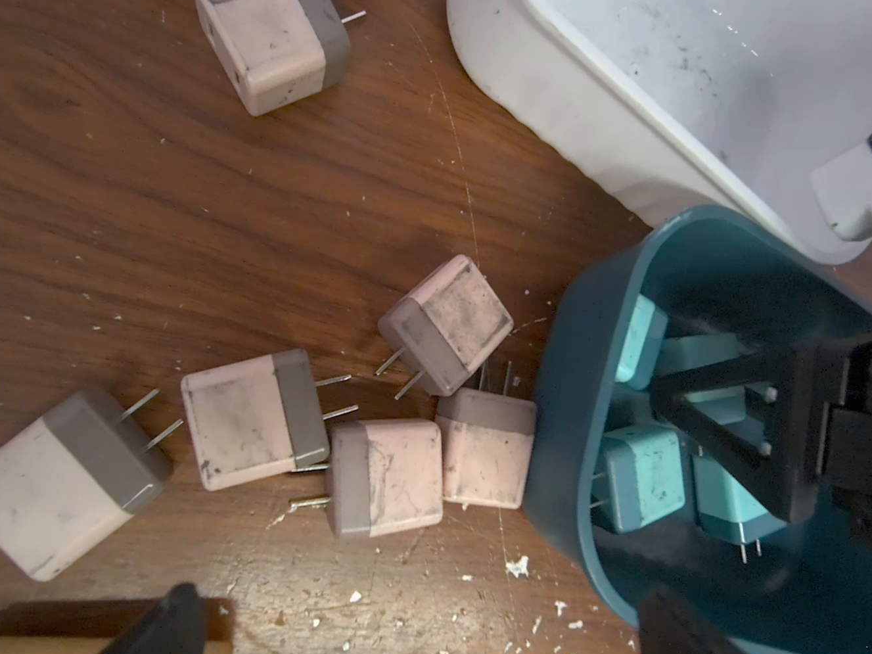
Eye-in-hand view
On which side, left or right, of the fingers is the small tan-pink cube plugs at (255, 417)?
Answer:
left
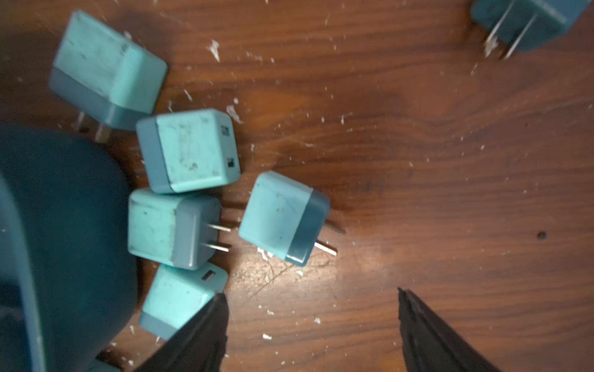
On which side, left or right, of the fingers is the outlying plug at (284, 217)?
Answer:
left
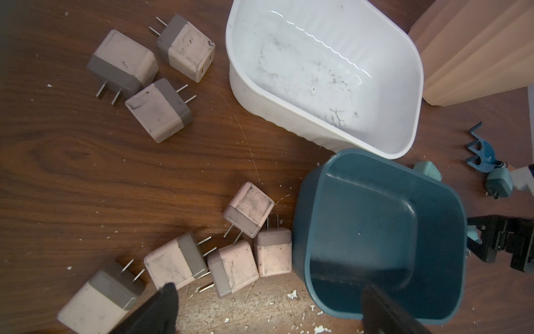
On which side, left or right, of the fingers is the tan plugs at (232, 269)?
Answer:
left
